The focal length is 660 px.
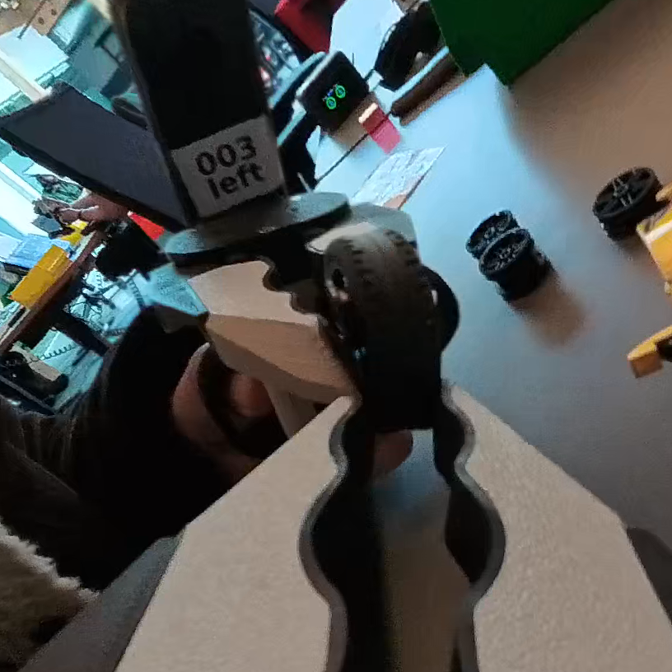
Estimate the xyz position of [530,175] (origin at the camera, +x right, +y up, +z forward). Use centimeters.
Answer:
(12.2, 9.4, 42.9)

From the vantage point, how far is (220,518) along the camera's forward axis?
0.318ft

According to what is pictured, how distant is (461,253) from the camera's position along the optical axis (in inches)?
16.90

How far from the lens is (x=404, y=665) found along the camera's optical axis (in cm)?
22.6

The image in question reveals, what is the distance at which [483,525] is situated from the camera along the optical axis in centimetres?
9.2

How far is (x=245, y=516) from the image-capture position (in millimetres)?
96

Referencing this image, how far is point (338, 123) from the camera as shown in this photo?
936mm

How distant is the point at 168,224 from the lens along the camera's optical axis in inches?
46.51

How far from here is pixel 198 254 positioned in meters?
0.250

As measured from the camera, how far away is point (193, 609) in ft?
0.262
